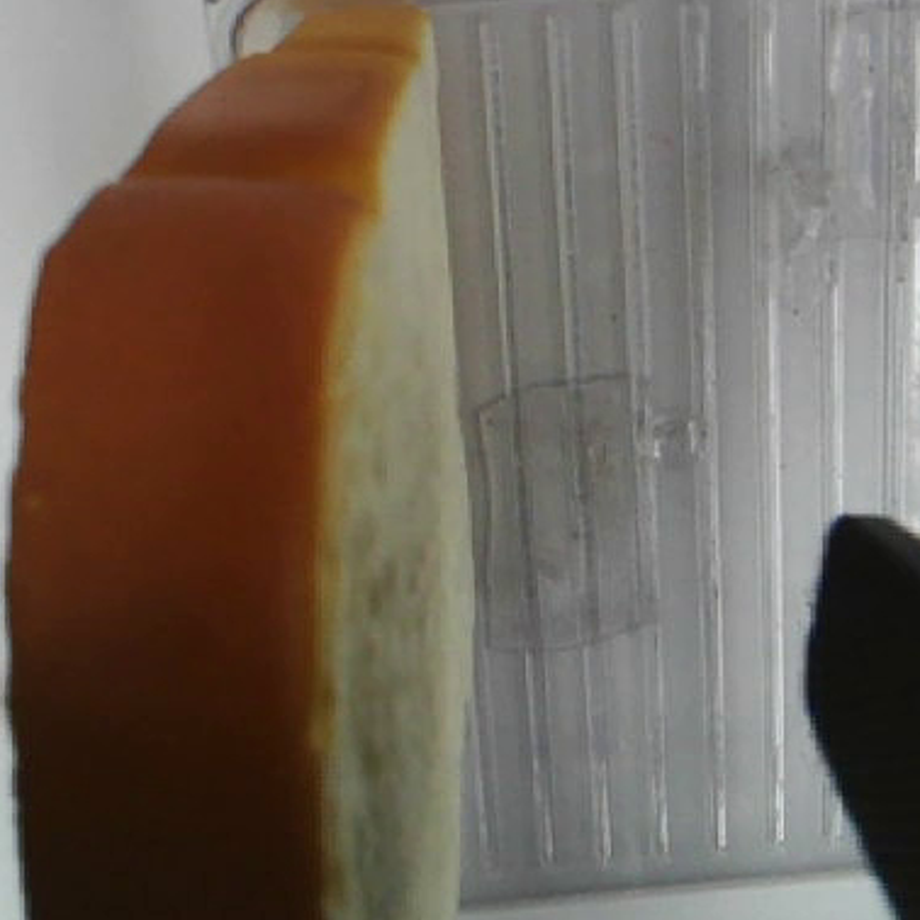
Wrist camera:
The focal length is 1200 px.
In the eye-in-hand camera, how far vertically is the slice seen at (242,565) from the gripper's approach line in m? Up: 0.029 m
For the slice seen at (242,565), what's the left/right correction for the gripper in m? Left: 0.010 m
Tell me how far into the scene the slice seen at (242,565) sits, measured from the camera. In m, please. 0.076 m
